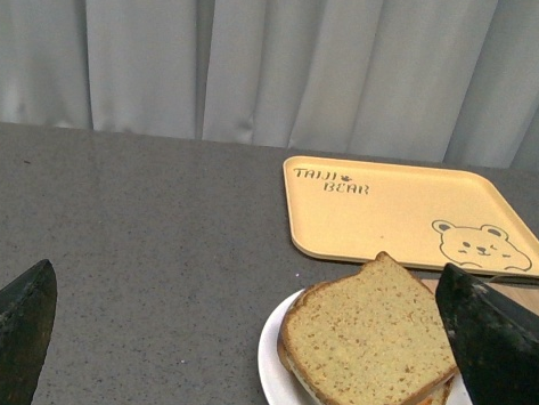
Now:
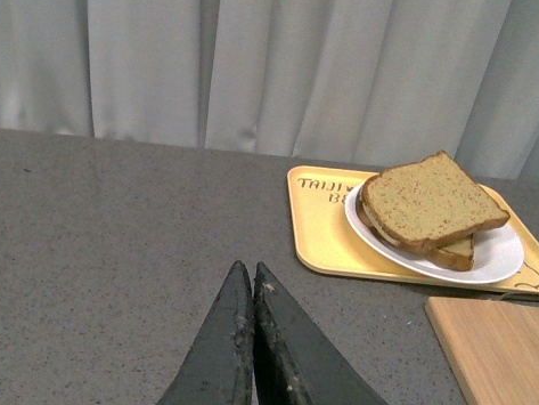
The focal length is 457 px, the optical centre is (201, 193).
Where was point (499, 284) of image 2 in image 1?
[489, 268]
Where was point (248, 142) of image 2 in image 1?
[245, 133]
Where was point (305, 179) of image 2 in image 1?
[301, 169]
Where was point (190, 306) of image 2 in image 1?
[189, 290]
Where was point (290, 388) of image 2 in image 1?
on the gripper
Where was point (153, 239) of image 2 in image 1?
[152, 226]
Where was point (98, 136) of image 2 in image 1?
[97, 128]
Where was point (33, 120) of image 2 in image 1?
[32, 113]
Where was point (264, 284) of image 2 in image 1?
on the gripper
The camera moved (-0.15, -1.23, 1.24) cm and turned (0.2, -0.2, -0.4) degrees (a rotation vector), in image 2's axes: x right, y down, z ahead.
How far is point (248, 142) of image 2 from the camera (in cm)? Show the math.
Same point in image 1: (245, 133)
Lens distortion: small
With the camera's turn undone = (245, 133) rotated by (-0.2, 0.2, 0.4) degrees = (247, 135)
Parallax in y = 135 - 142 = -7 px, too small to triangulate
Estimated depth ≈ 73.7 cm
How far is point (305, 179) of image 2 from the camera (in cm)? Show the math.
Same point in image 1: (301, 169)
Lens distortion: small
With the camera's turn undone = (301, 169) rotated by (-0.2, 0.2, 0.4) degrees = (303, 171)
Parallax in y = 171 - 179 = -8 px, too small to triangulate
Estimated depth ≈ 68.5 cm
